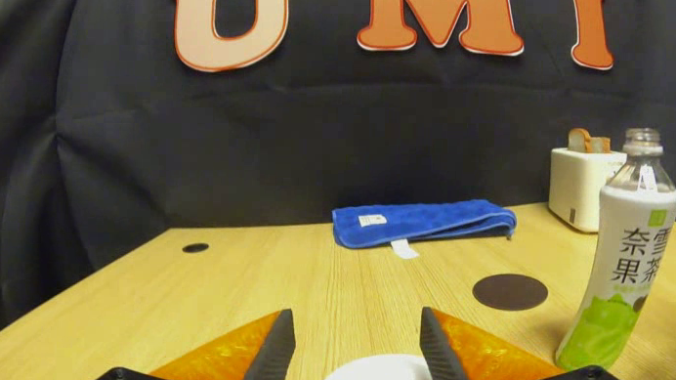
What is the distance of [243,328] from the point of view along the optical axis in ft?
0.404

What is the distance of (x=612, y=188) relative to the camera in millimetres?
140

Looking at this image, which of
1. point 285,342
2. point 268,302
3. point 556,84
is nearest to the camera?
point 285,342

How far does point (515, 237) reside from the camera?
19.64 inches

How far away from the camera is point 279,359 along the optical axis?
11.7 centimetres

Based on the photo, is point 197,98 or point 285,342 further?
point 197,98

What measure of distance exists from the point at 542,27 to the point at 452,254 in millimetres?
592

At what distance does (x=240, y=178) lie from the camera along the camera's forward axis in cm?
68.8

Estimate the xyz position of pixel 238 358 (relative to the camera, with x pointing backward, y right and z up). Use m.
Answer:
(-0.098, -0.038, -0.072)

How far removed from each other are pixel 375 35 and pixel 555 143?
485mm

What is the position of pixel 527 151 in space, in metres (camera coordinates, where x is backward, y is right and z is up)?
(-0.603, 0.422, 0.095)

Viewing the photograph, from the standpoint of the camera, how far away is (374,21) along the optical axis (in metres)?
0.540

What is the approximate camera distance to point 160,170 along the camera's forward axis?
685mm

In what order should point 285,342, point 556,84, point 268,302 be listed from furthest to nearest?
point 556,84
point 268,302
point 285,342

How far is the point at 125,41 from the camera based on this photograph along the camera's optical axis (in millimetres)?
556

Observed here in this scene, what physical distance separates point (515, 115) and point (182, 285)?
0.733 m

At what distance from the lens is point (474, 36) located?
52.4 centimetres

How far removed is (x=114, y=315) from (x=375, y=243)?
456 mm

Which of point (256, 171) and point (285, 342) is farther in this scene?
point (256, 171)

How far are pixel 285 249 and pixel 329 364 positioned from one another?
1.156ft

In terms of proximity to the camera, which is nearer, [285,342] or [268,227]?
[285,342]

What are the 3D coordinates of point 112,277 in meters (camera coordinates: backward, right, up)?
(-0.423, -0.395, -0.176)

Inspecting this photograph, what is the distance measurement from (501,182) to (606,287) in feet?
1.765
